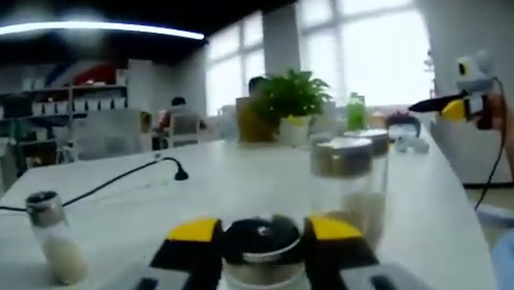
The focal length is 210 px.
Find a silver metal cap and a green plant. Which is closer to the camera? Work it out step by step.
Silver metal cap: at (338, 158), depth ≈ 15.8 cm
Green plant: at (296, 93), depth ≈ 97.3 cm
Comparison: 15.8 < 97.3
Closer to the camera: silver metal cap
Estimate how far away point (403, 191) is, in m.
0.304
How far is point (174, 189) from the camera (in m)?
0.420
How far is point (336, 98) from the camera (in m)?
2.550
